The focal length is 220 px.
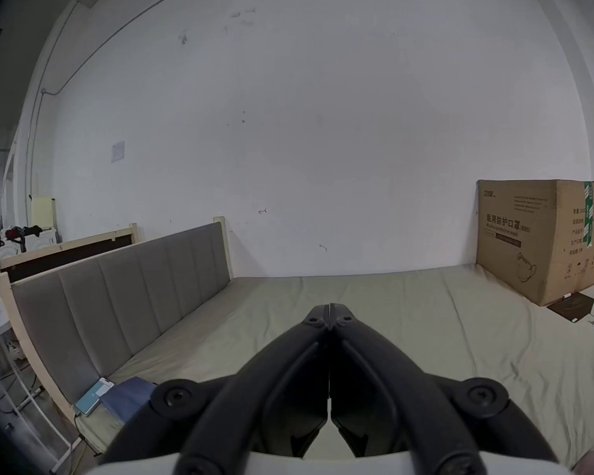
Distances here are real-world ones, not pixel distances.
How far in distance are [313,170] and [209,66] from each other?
1061mm

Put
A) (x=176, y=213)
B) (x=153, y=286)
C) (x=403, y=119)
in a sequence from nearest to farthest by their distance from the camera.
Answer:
1. (x=153, y=286)
2. (x=403, y=119)
3. (x=176, y=213)

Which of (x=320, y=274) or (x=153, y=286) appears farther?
(x=320, y=274)

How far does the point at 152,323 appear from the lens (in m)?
0.70

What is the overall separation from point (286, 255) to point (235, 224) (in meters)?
0.36

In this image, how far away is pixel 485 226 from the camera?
915mm

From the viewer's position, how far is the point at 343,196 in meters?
1.14

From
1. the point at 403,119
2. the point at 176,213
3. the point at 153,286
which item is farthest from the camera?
the point at 176,213

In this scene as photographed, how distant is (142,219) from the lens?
1.49 meters

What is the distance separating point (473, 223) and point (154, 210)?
2124mm

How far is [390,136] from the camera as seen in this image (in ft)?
3.32

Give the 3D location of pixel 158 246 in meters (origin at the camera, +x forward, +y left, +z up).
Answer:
(0.785, 0.555, -0.047)

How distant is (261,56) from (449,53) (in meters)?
1.17

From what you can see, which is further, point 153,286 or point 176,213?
point 176,213

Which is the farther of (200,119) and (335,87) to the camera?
(200,119)

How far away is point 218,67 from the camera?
1121mm

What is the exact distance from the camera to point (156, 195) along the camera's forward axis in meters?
1.41

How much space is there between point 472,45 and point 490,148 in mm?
730

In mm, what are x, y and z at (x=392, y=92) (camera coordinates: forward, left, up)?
(948, -504, 787)

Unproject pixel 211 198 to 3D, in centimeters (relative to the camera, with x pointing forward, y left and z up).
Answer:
(131.1, 53.5, 22.9)

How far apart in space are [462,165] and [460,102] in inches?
15.05

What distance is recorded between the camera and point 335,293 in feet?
3.29

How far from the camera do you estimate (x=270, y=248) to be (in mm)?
1291
